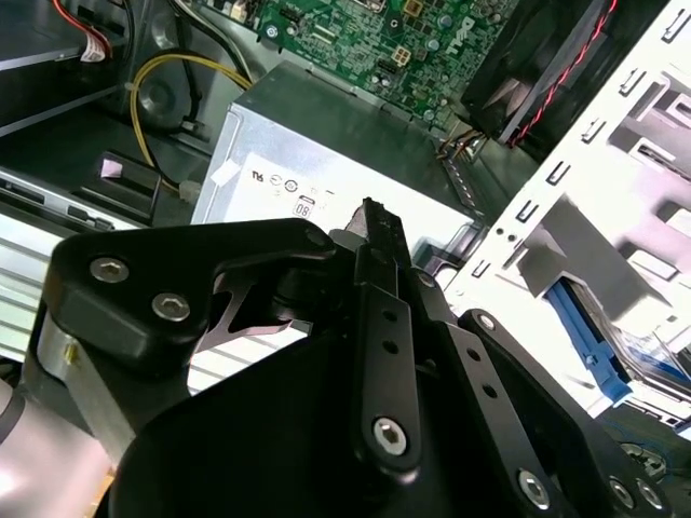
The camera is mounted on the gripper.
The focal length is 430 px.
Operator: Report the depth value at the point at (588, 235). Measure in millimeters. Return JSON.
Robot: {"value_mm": 334}
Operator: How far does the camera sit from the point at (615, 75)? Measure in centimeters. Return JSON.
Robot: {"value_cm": 16.9}
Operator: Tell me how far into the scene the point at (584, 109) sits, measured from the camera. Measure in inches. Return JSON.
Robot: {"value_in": 7.0}
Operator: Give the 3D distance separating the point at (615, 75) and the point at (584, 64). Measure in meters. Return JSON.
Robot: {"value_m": 0.014}
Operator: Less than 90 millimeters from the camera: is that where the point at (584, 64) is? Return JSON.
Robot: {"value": false}
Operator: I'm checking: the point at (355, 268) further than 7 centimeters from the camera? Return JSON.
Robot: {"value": true}
